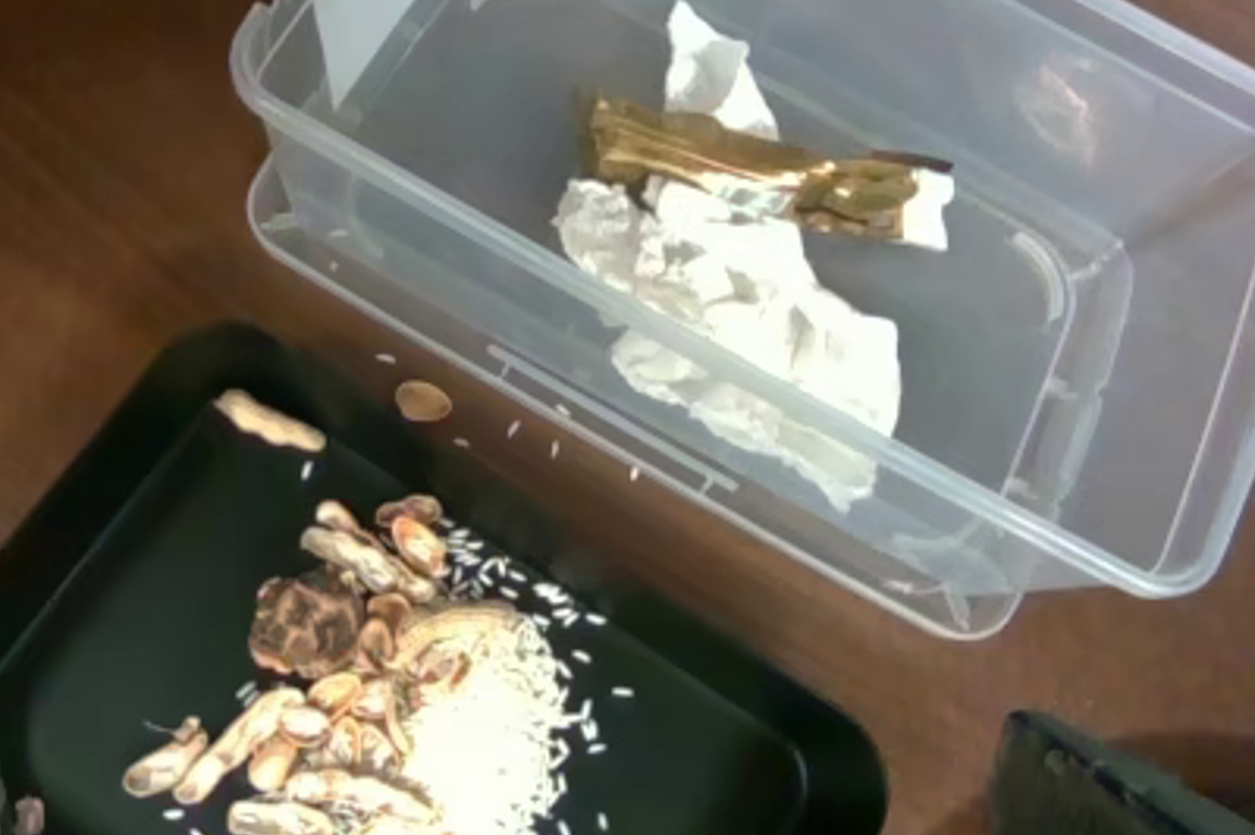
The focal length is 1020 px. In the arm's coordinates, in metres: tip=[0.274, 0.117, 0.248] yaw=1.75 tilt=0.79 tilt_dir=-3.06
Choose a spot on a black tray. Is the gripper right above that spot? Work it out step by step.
Black tray: at (64, 569)
Spot straight below the gripper: (418, 764)
Gap right in the picture ≈ -0.118 m
Gap up in the picture ≈ 0.060 m
Picture right, in the arm's axes = (cos(yaw), sin(yaw)) = (cos(1.75), sin(1.75)) = (-0.178, 0.984)
Picture up, in the arm's axes = (-sin(yaw), cos(yaw)) = (-0.984, -0.178)
Move = gap right × picture right + gap up × picture up = -0.118 × (-0.178, 0.984) + 0.060 × (-0.984, -0.178) = (-0.038, -0.127) m
New position = tip + move = (0.274, 0.117) + (-0.038, -0.127) = (0.236, -0.010) m
Length of the move = √((-0.038)² + (-0.127)²) = 0.133 m
Lined up (within 0.02 m)? 0.133 ≥ 0.02, so no
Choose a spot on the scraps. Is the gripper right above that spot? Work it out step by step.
Scraps: at (409, 742)
Spot straight below the gripper: (418, 764)
Gap right in the picture ≈ -0.004 m
Gap up in the picture ≈ 0.008 m
Picture right, in the arm's axes = (cos(yaw), sin(yaw)) = (cos(1.75), sin(1.75)) = (-0.178, 0.984)
Picture up, in the arm's axes = (-sin(yaw), cos(yaw)) = (-0.984, -0.178)
Move = gap right × picture right + gap up × picture up = -0.004 × (-0.178, 0.984) + 0.008 × (-0.984, -0.178) = (-0.007, -0.005) m
New position = tip + move = (0.274, 0.117) + (-0.007, -0.005) = (0.267, 0.112) m
Length of the move = √((-0.007)² + (-0.005)²) = 0.009 m
Lined up (within 0.02 m)? 0.009 < 0.02, so yes
